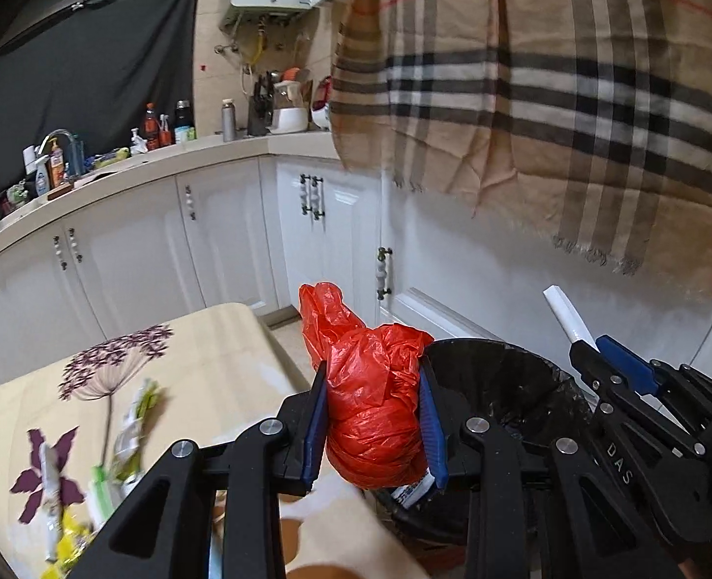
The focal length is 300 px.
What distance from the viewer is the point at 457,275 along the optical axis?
475 mm

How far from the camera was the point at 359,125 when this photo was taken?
45.0cm

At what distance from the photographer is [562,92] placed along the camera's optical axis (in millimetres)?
196

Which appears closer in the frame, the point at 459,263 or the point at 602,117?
the point at 602,117

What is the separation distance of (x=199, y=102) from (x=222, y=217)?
2.460ft

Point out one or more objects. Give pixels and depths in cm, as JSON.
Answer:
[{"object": "folded white paper", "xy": [566, 313], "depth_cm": 16.4}, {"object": "floral tablecloth", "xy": [212, 358], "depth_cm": 25.9}, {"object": "crumpled red plastic bag", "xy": [369, 407], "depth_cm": 10.2}, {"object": "plaid cloth", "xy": [541, 102], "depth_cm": 22.0}, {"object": "black bin", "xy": [507, 372], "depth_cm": 36.9}]

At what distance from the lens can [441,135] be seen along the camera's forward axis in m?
0.341

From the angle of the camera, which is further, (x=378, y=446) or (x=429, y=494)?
(x=429, y=494)

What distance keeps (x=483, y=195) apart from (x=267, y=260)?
95.5 centimetres

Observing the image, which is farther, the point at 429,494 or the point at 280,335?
the point at 280,335

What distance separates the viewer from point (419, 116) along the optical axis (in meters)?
0.361

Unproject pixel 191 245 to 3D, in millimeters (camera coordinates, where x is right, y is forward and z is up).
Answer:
(-570, 924, 152)

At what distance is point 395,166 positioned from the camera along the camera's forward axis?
43.4 centimetres

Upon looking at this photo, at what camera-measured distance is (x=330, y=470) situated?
0.168 meters

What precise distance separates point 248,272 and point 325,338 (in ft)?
3.488

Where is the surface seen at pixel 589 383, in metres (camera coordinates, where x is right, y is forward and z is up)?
(0.124, 0.119, -0.050)

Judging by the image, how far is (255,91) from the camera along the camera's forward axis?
107.4 cm

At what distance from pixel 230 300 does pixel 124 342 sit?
2.842ft
